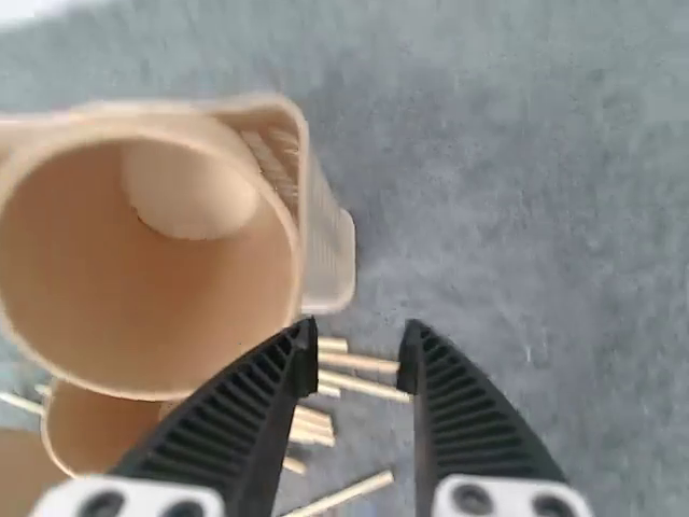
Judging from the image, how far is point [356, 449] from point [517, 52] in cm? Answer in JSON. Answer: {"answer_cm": 27.7}
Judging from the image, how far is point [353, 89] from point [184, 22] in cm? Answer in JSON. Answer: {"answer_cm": 14.5}
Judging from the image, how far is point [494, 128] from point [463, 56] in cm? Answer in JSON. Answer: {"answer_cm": 5.6}
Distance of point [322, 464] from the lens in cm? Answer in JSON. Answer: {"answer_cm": 30.5}
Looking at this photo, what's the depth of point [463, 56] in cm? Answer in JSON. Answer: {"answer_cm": 33.1}
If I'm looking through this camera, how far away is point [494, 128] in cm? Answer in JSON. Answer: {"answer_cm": 31.9}
